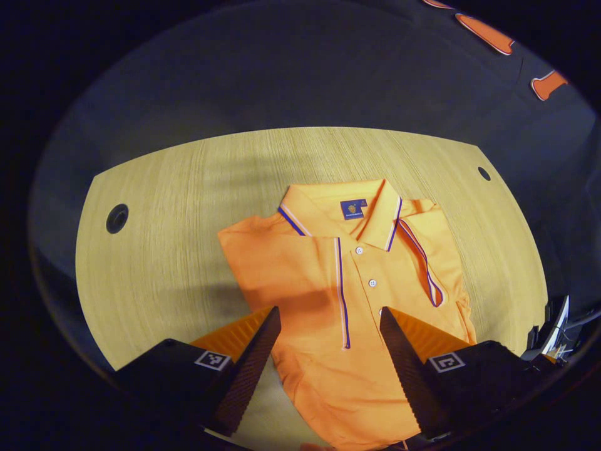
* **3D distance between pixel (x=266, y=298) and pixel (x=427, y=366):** 18.4 cm
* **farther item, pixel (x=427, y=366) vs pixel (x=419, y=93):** pixel (x=419, y=93)
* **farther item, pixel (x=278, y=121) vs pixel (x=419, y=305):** pixel (x=278, y=121)
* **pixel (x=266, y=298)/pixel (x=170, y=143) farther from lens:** pixel (x=170, y=143)
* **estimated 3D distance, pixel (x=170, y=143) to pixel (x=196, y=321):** 36.2 cm
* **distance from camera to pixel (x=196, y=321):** 18.8 cm
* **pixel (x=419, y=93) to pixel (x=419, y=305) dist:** 42.3 cm
